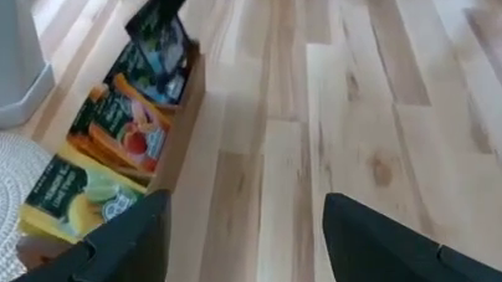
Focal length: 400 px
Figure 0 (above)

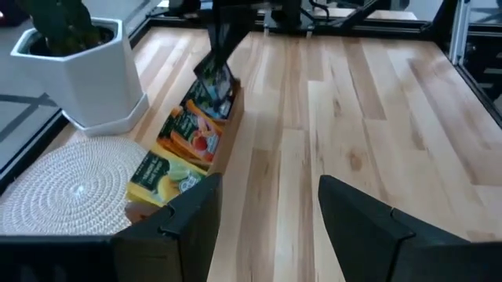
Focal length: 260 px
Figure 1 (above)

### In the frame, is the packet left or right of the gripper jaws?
left

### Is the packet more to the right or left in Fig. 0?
left

